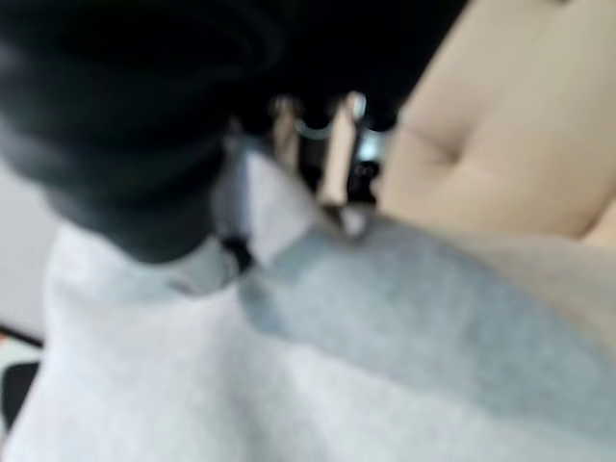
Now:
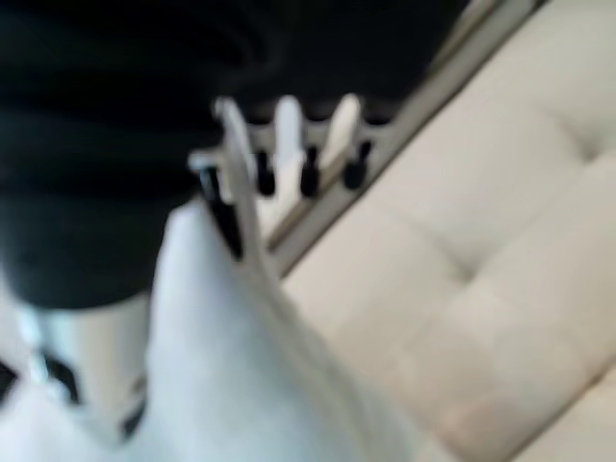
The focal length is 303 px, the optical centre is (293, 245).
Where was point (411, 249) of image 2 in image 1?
[395, 147]
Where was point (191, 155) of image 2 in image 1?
on the gripper
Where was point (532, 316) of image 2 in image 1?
[522, 178]
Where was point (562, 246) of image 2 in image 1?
[545, 99]
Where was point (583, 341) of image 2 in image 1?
[577, 189]
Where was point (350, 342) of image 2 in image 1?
hidden
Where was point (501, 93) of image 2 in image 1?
out of view
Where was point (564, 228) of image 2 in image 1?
[545, 79]
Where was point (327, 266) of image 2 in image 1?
hidden
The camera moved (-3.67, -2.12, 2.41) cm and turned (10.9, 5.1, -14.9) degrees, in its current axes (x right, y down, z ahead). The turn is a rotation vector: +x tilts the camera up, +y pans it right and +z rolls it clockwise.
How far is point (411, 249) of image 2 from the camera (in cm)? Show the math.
In image 1: (395, 147)
Lens distortion: small
Without the rotation = (395, 147) rotated by (-10.9, -5.1, 14.9) degrees = (376, 233)
Parallax in x = 376 - 411 = -35 px
Pixels from centre = 376 - 293 = 83 px
Depth = (focal length * move right - pixels from centre * move ahead) / parallax = (303 * (-3.67) - 83 * 2.41) / (-35) = (-1112.01 - 200.03) / (-35) = -1312.04 / (-35) = 37.5 cm
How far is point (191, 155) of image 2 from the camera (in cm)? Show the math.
In image 1: it moves with the camera, so can't triangulate
Depth by eye ~ 5.9 cm
